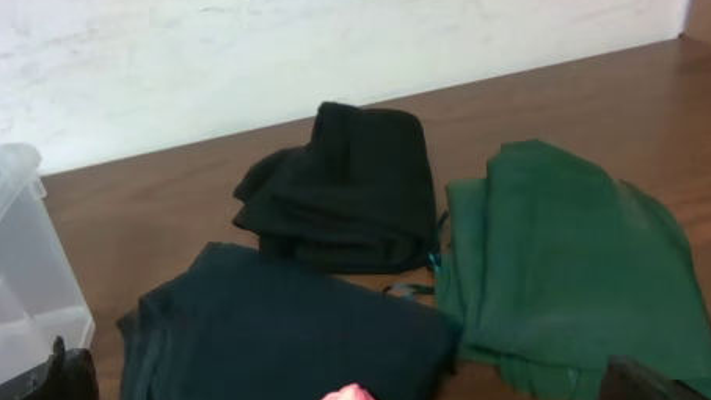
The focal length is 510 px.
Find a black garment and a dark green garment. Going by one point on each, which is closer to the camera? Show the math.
Black garment: at (338, 193), depth ≈ 35.6 cm
Dark green garment: at (567, 287), depth ≈ 26.2 cm
Depths: 26.2 < 35.6
Closer to the camera: dark green garment
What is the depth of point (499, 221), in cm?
28.9
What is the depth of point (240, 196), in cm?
42.3
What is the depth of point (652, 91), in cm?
53.3
